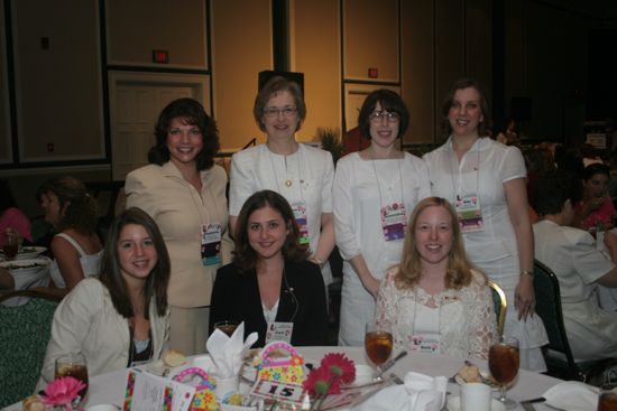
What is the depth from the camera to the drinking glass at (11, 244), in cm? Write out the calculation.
Edge pixels: (14, 231), (8, 259)
Actual size across the view ≈ 16.4 cm
Apparent size = √((14 − 8)² + (259 − 231)²) = 29 px
Focal length ≈ 630 px
Distance from the camera = focal length × actual size ÷ apparent size = 630 × 16.4 ÷ 29 = 356.3 cm
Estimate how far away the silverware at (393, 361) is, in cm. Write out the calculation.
Edge pixels: (381, 371), (406, 351)
Actual size across the view ≈ 9.4 cm
Apparent size = √((406 − 381)² + (371 − 351)²) = 32 px
Distance from the camera = focal length × actual size ÷ apparent size = 630 × 9.4 ÷ 32 = 185.1 cm
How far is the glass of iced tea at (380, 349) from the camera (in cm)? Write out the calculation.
Edge pixels: (377, 328), (377, 377)
Actual size across the view ≈ 13.1 cm
Apparent size = 377 − 328 = 49 px
Distance from the camera = focal length × actual size ÷ apparent size = 630 × 13.1 ÷ 49 = 168.4 cm
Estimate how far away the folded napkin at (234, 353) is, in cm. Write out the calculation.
Edge pixels: (243, 322), (215, 373)
Actual size across the view ≈ 14.7 cm
Apparent size = √((243 − 215)² + (373 − 322)²) = 58 px
Distance from the camera = focal length × actual size ÷ apparent size = 630 × 14.7 ÷ 58 = 159.7 cm
